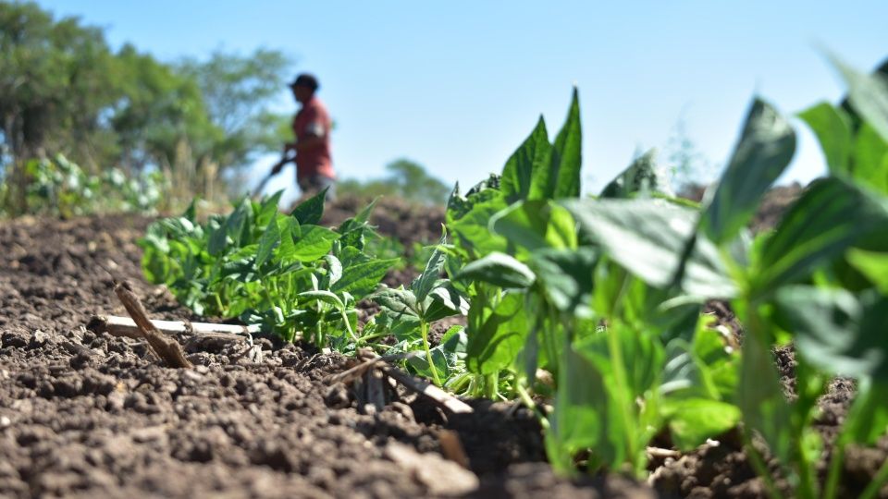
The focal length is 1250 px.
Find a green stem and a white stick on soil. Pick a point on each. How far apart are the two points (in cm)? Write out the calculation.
Green stem: pixel (623, 391), depth ≈ 72.7 cm
White stick on soil: pixel (168, 328), depth ≈ 114.7 cm
Gap in the image plane ≈ 35.6 cm
Depth gap = 114.7 − 72.7 = 42.0 cm
Straight-line distance = √(gap in the image plane² + depth gap²) = √(35.6² + 42.0²) = 55.1 cm
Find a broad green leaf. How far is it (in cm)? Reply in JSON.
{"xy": [653, 242], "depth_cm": 69.9}
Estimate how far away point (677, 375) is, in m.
0.776
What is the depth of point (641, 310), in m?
0.752
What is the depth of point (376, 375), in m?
0.928
